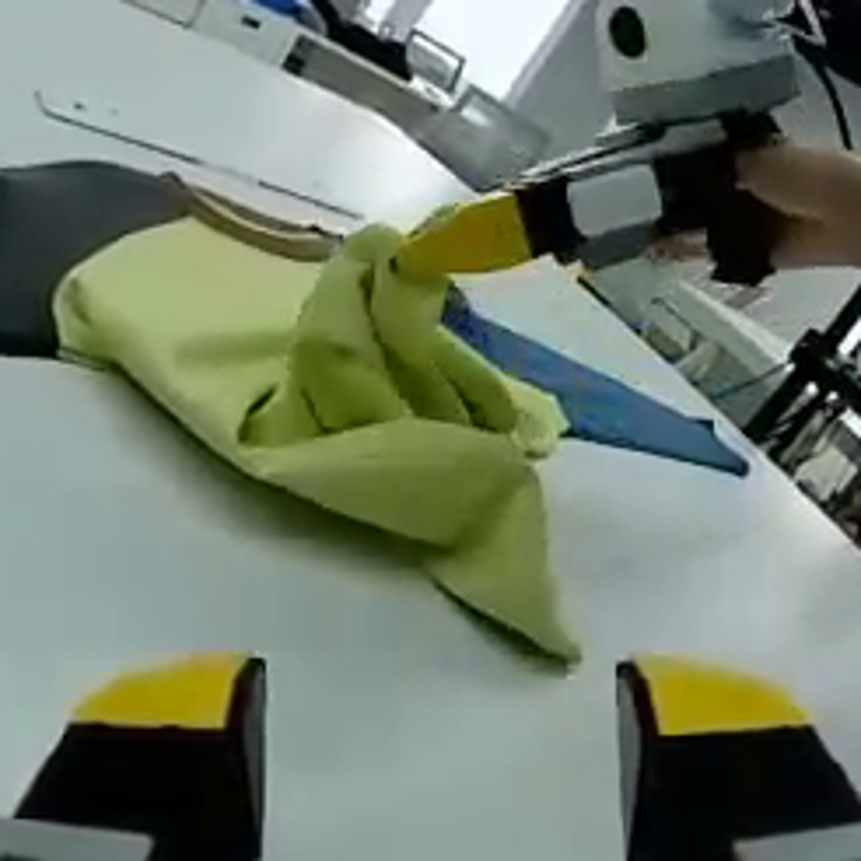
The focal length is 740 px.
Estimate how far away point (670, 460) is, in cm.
55.3
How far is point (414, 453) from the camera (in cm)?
25.1
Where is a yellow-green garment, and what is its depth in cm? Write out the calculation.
Location: (323, 379)
Edge pixels: (304, 496), (436, 277)
Size in pixels = √((436 - 304)² + (496 - 277)²) = 256 px
Real size ≈ 9.3 cm
Depth = focal length · real size / size in pixels = 740 · 9.3 / 256 = 26.9 cm
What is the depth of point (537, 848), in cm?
17.3
